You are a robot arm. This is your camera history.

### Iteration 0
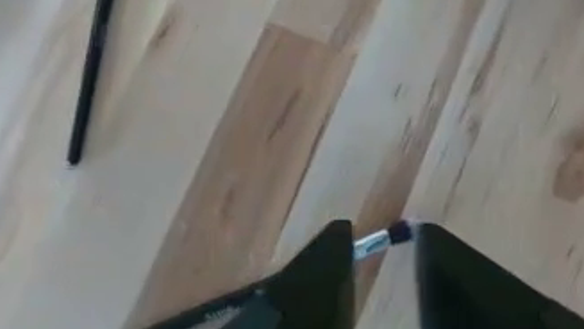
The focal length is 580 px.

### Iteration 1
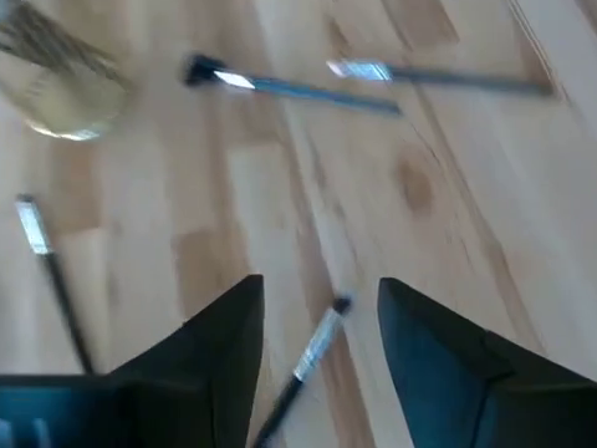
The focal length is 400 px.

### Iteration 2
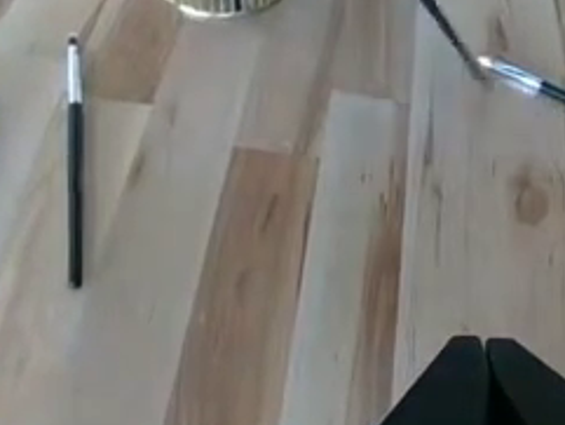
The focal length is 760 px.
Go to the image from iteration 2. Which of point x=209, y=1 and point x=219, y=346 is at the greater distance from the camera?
Point x=209, y=1, I'd say.
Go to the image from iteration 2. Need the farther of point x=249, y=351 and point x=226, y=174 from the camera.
point x=226, y=174
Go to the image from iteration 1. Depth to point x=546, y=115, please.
I'd estimate 10.2 inches.
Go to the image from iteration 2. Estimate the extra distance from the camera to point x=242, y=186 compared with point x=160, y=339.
The gap is 2.0 inches.
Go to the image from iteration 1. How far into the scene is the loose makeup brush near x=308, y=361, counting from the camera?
Its depth is about 8.5 inches.
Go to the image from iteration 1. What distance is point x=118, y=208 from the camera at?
Roughly 10.1 inches from the viewpoint.
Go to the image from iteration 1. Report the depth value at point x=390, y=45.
Around 11.3 inches.
